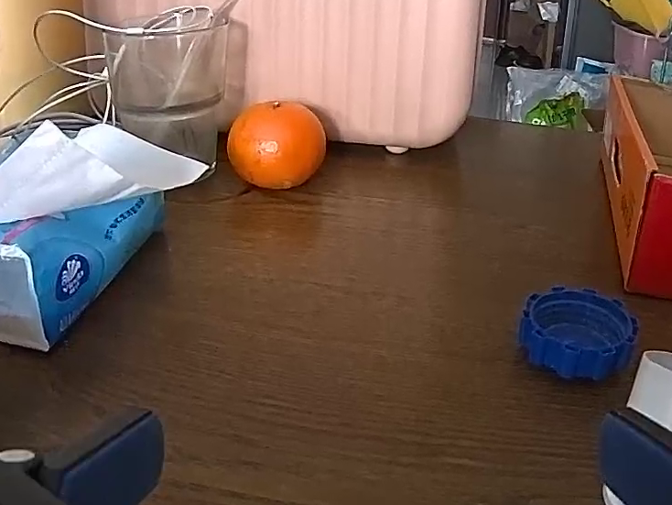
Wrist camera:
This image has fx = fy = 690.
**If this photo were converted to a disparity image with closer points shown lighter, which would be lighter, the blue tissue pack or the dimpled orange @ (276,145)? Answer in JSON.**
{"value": "the blue tissue pack"}

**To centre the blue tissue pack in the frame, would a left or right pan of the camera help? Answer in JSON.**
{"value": "left"}

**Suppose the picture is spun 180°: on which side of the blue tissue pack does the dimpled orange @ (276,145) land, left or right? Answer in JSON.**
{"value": "left"}

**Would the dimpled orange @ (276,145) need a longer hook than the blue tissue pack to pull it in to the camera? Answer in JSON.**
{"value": "yes"}

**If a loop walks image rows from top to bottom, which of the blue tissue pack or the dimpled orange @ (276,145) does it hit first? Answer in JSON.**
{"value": "the dimpled orange"}

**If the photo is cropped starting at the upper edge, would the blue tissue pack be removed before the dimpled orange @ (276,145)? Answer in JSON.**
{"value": "no"}

